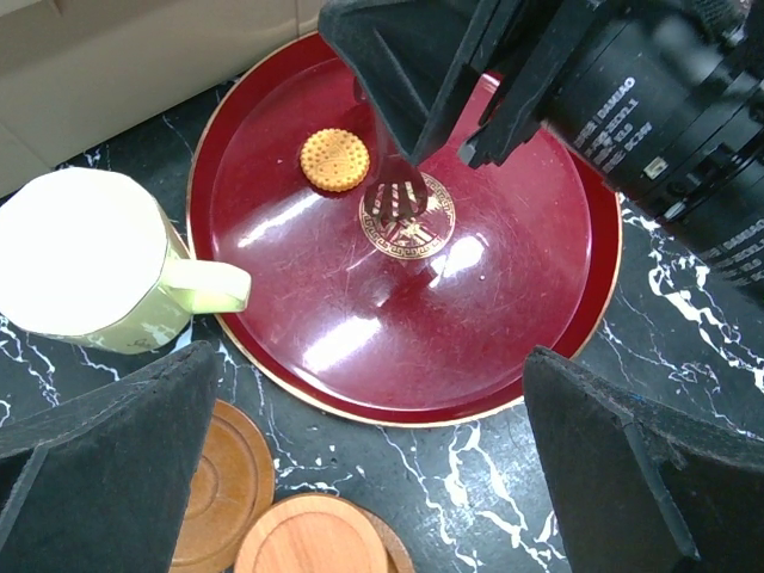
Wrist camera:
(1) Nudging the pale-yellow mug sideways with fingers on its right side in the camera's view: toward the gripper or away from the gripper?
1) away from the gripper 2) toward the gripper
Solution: 1
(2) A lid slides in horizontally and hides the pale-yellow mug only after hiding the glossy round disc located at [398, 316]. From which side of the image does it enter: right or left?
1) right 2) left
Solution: 1
